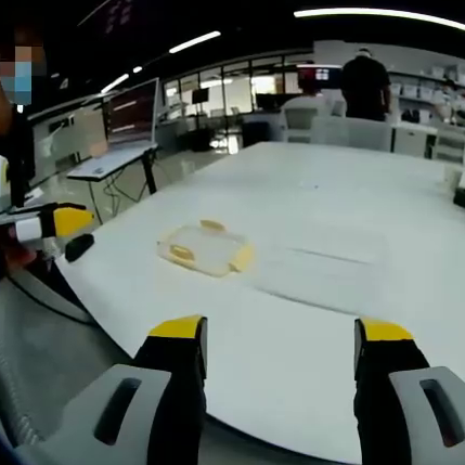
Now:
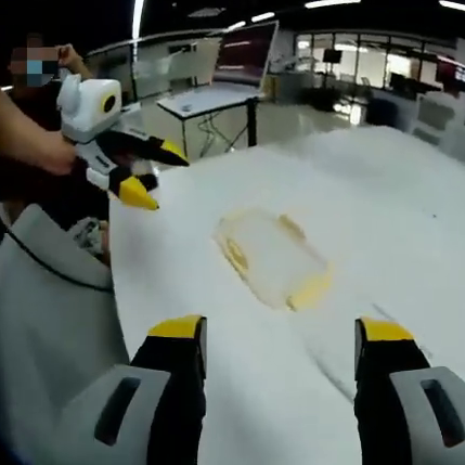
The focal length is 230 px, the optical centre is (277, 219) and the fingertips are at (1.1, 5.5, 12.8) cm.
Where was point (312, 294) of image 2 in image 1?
[247, 258]
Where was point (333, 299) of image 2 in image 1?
[263, 256]
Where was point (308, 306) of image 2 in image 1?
[248, 266]
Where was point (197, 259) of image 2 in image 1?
[153, 272]
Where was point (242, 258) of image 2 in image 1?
[187, 253]
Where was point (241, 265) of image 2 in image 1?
[188, 259]
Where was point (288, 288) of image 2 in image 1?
[229, 261]
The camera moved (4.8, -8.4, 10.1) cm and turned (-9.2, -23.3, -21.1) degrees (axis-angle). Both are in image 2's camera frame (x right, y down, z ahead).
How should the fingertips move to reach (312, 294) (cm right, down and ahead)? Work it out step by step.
Match in image 1: (247, 258)
Lens distortion: small
Without the rotation = (247, 258) rotated by (9.2, 23.3, 21.1) degrees = (335, 225)
Shift in y = 225 − 294 = -69 px
Pixels from centre = 225 − 219 = 6 px
Depth = (focal length × move down − pixels from centre × move ahead) ÷ shift = (230 × (-8.4) − 6 × 10.1) ÷ (-69) = (-1932 − 60.6) ÷ (-69) = -1992.6 ÷ (-69) = 28.9 cm
Right of the camera ≈ 4.6 cm
Down from the camera ≈ 9.9 cm
From the fingertips = (right, down, depth) − fingertips = (4.6, 9.9, 28.9) − (1.1, 5.5, 12.8) = (3.5, 4.4, 16.1) cm
Between the fingers? no
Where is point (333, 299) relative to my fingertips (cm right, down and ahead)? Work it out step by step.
Match in image 1: (263, 256)
Lens distortion: too large to triangulate
Estimated depth ≈ 27.4 cm
Right of the camera ≈ 7.1 cm
Down from the camera ≈ 10.3 cm
From the fingertips = (right, down, depth) − fingertips = (7.1, 10.3, 27.4) − (1.1, 5.5, 12.8) = (6.0, 4.8, 14.6) cm
Between the fingers? no
